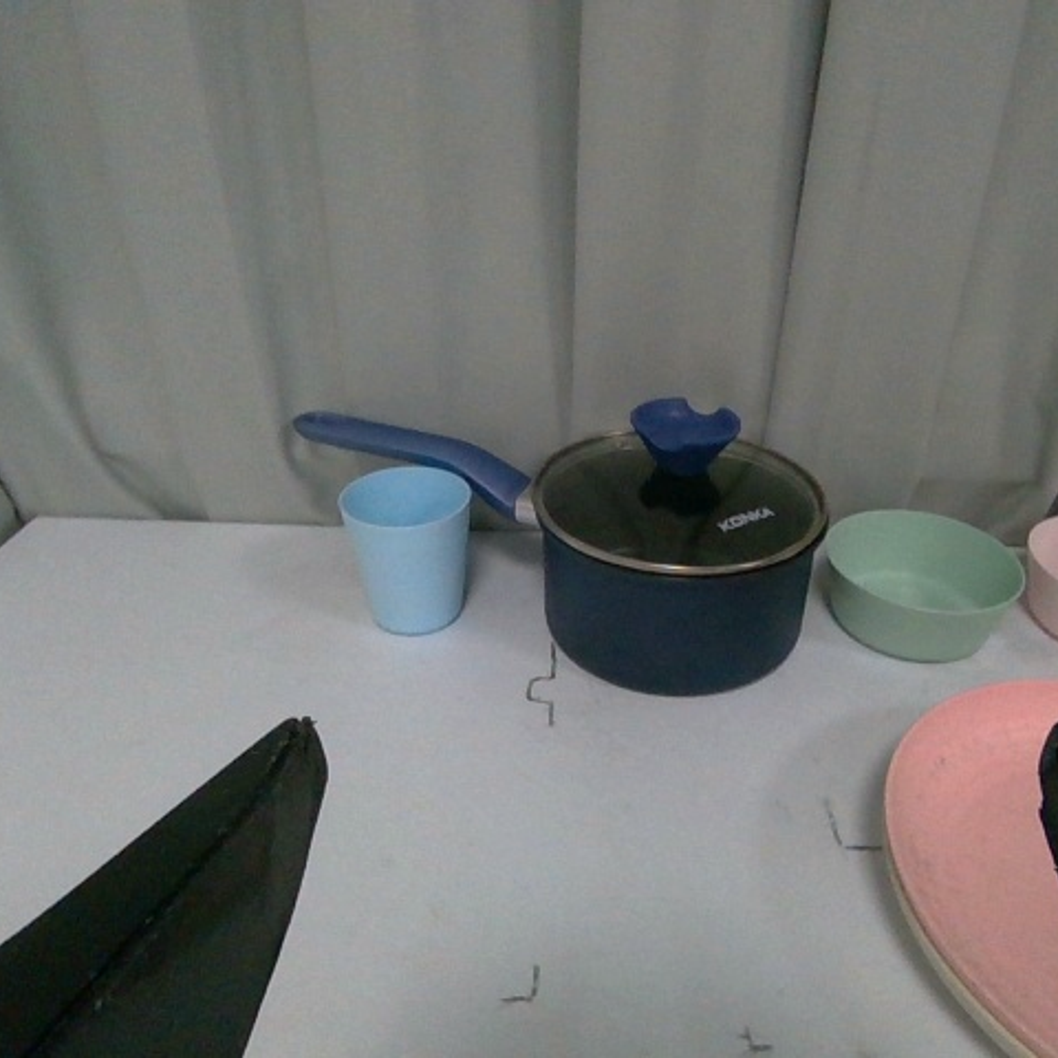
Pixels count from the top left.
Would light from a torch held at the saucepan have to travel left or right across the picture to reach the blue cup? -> left
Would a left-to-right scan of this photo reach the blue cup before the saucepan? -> yes
